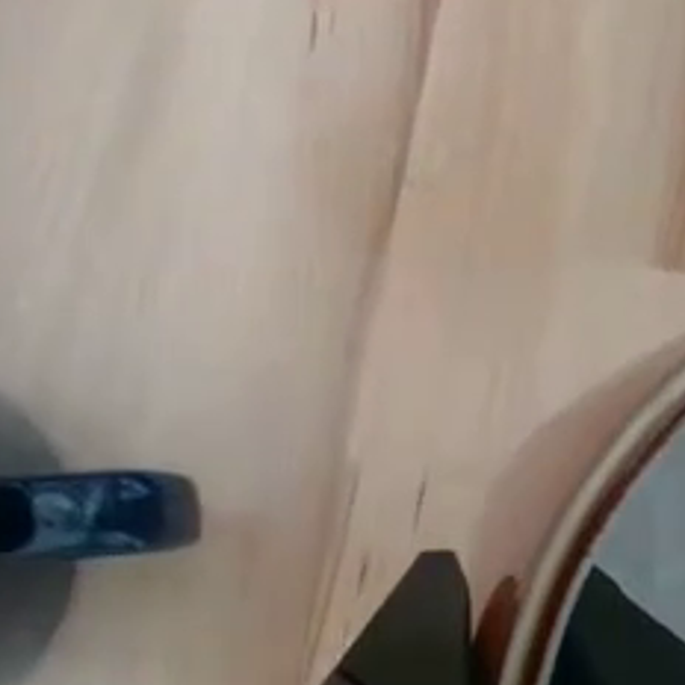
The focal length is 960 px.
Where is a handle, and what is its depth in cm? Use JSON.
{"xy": [113, 512], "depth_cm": 16.9}
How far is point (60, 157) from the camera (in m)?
0.244
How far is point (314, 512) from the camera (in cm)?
23.6
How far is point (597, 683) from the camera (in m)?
0.078
